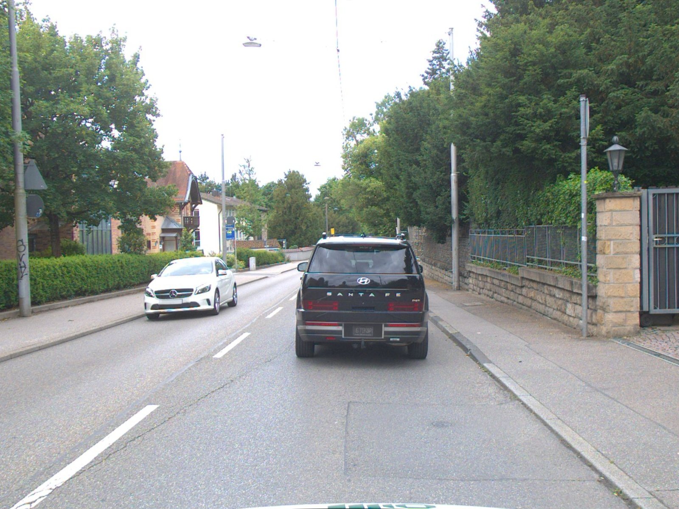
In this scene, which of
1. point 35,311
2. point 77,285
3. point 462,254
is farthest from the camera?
point 462,254

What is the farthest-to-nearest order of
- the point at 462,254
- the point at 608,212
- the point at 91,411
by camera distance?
the point at 462,254, the point at 608,212, the point at 91,411

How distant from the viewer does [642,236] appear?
10228mm

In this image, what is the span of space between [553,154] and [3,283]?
44.8 ft

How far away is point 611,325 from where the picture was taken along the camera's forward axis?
10272 mm

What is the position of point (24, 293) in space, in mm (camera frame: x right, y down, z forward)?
(-7955, 935, 17414)

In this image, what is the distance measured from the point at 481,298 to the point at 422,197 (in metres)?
7.60

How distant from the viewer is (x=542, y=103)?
1254 cm

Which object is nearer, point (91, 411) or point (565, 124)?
point (91, 411)

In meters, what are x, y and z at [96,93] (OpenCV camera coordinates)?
(-9.64, -6.10, 27.30)

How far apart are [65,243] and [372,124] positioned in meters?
43.8

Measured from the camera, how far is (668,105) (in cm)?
1223

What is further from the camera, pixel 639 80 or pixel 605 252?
pixel 639 80

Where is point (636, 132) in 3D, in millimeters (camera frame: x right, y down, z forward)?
(5332, -2087, 12243)

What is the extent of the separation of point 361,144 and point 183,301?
56.7 metres

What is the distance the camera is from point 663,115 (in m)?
12.1

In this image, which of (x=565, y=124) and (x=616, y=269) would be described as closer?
(x=616, y=269)

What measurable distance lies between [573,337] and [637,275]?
132 centimetres

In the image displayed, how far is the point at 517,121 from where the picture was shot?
519 inches

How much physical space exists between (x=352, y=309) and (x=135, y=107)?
2560cm

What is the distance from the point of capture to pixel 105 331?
15.0 metres

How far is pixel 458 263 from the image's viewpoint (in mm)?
23319

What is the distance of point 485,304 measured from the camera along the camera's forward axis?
17548 millimetres
